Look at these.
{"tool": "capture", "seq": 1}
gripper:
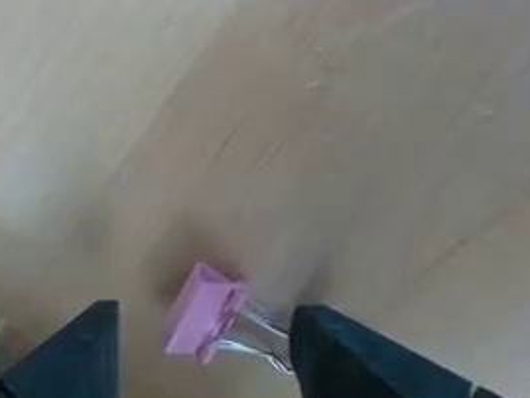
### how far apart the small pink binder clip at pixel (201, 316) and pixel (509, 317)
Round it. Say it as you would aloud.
Two inches.

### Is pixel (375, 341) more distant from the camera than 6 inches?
No.

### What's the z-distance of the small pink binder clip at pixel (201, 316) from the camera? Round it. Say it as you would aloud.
Four inches.

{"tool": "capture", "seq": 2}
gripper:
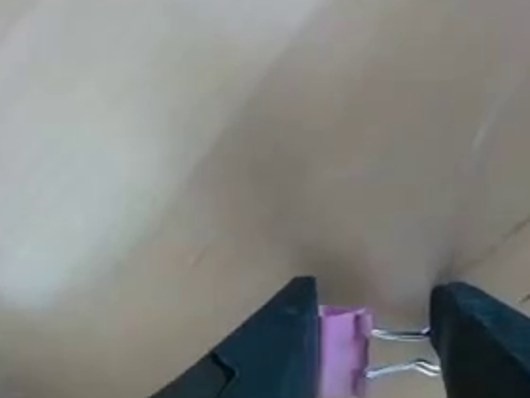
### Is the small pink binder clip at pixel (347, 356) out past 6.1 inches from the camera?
No.

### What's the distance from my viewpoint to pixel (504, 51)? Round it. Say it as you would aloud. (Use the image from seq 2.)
Three inches.

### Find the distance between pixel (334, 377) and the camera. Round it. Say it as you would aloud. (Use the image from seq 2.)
Four inches.

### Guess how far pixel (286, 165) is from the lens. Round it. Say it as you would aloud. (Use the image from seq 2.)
Four inches.

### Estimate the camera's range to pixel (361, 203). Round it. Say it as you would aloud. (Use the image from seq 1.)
Four inches.

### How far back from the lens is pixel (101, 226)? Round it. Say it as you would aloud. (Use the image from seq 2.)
Four inches.

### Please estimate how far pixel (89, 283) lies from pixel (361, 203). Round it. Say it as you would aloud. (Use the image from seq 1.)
Two inches.

